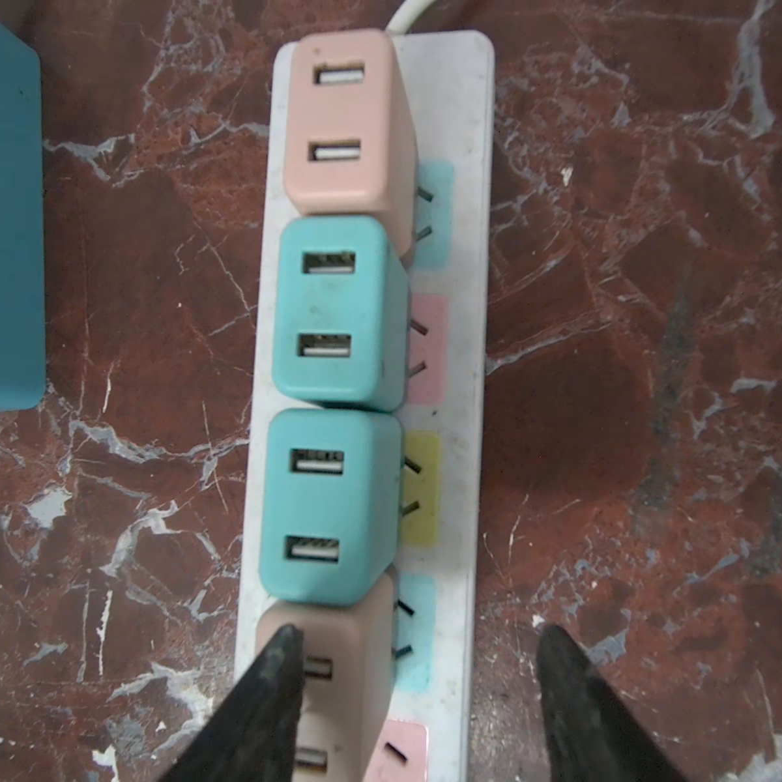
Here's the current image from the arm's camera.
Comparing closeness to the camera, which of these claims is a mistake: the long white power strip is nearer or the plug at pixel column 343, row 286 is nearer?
the long white power strip is nearer
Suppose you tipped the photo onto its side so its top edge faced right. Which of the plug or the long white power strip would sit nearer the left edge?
the plug
